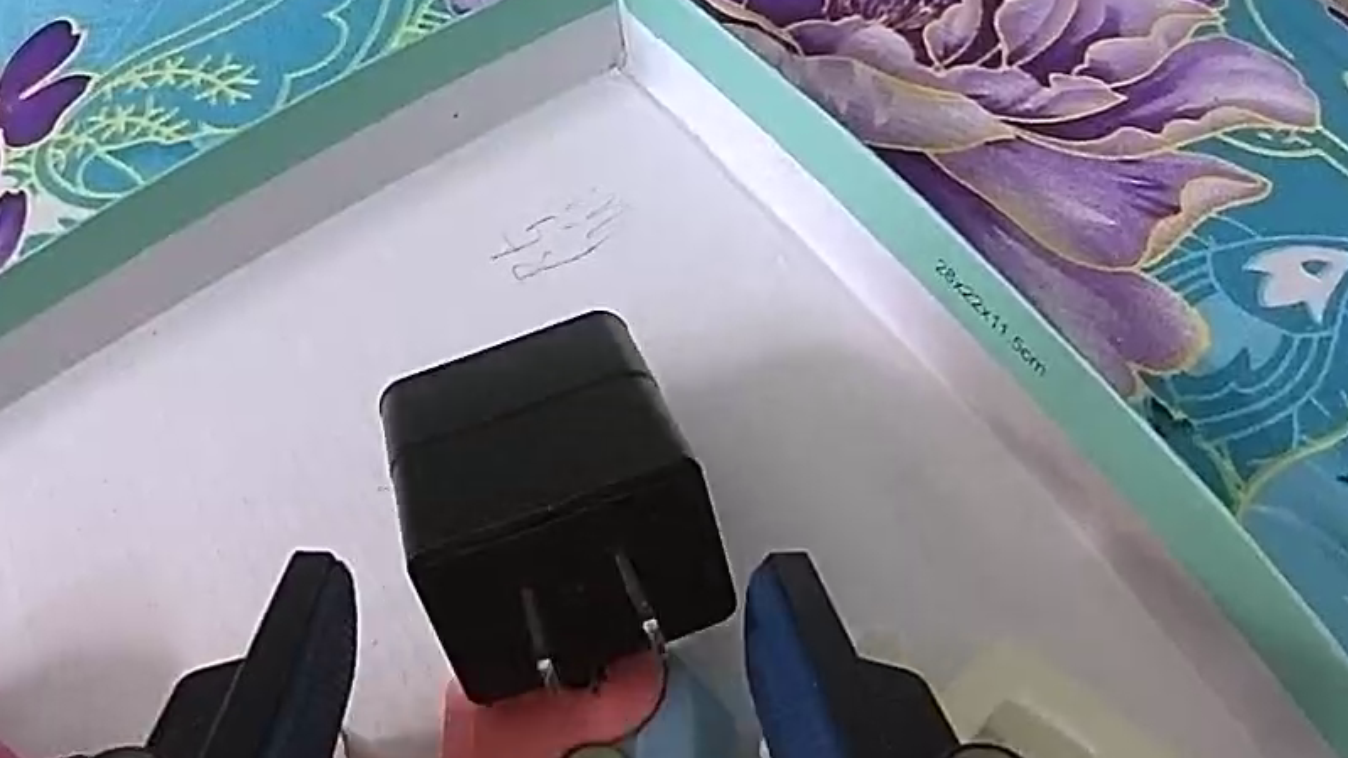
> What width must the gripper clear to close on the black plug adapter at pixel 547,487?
About 3.6 cm.
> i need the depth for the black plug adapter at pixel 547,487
About 11.9 cm.
